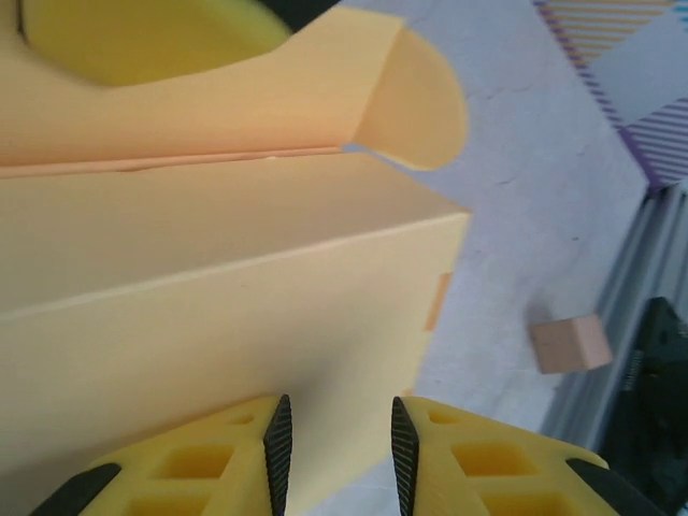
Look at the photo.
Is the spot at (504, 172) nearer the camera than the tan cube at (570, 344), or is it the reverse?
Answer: the tan cube at (570, 344)
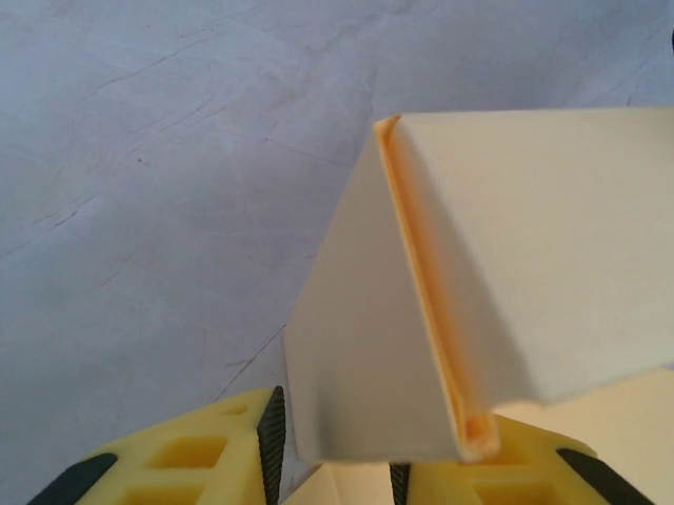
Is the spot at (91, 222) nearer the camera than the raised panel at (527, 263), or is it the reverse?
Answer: the raised panel at (527, 263)
